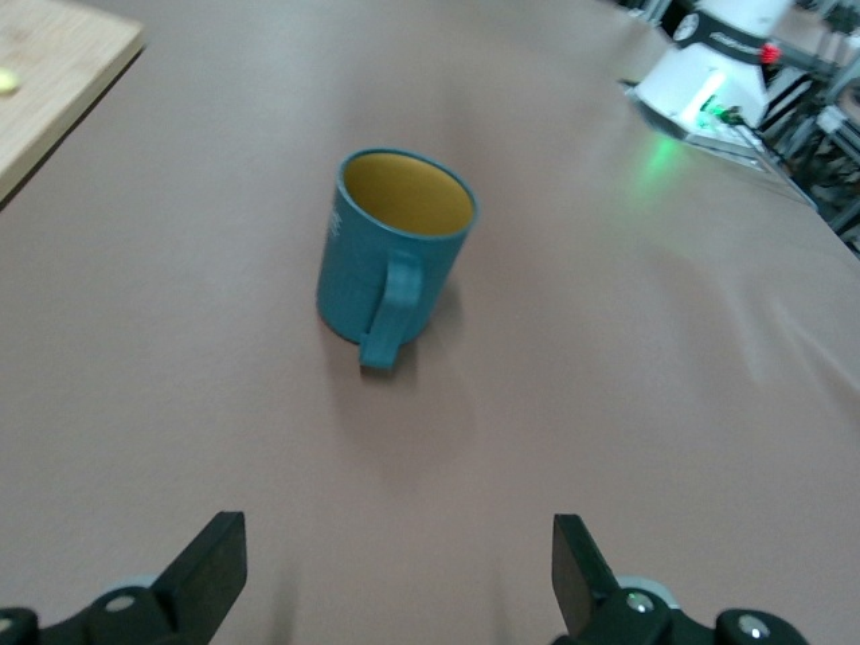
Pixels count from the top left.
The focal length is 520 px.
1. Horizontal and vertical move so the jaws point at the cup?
0.8 cm left, then 9.3 cm up
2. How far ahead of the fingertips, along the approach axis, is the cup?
11.1 cm
